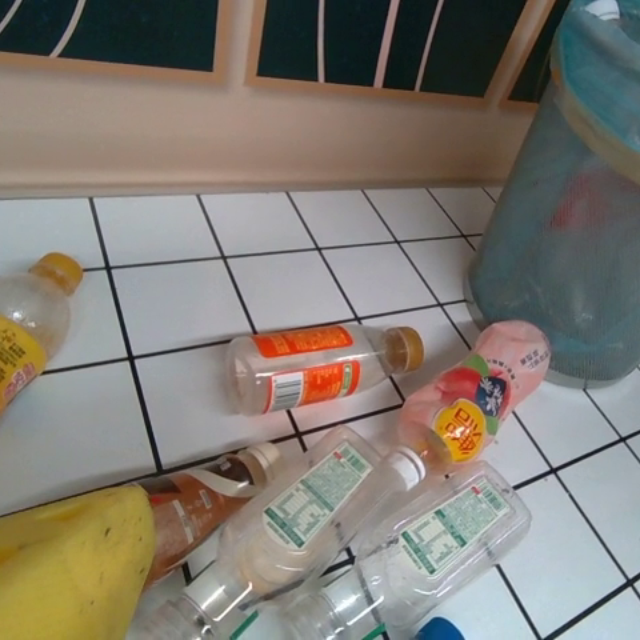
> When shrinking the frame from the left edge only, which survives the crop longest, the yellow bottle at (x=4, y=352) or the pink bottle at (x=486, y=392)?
The pink bottle
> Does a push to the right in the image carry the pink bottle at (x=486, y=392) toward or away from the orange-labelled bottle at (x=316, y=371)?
Away from
